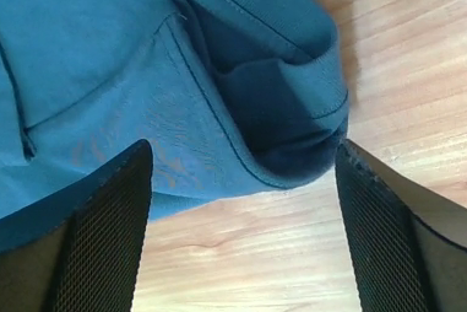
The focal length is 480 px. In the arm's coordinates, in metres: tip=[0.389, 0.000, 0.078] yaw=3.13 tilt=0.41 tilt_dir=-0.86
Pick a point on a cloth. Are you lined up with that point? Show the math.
Cloth: pixel (34, 39)
Going straight down, the gripper lands at: (276, 81)
Offset right in the picture: about -0.114 m
Offset up in the picture: about 0.001 m
Picture right, in the arm's axes = (cos(yaw), sin(yaw)) = (cos(3.13), sin(3.13)) = (-1.000, 0.012)
Picture up, in the arm's axes = (-sin(yaw), cos(yaw)) = (-0.012, -1.000)
Move = offset right * picture right + offset up * picture up = -0.114 * (-1.000, 0.012) + 0.001 * (-0.012, -1.000) = (0.114, -0.002) m
New position = tip + move = (0.389, 0.000) + (0.114, -0.002) = (0.503, -0.002) m
Length of the move = sqrt(0.114^2 + (-0.002)^2) = 0.114 m
Lined up (within 0.02 m)? 0.114 >= 0.02, so no
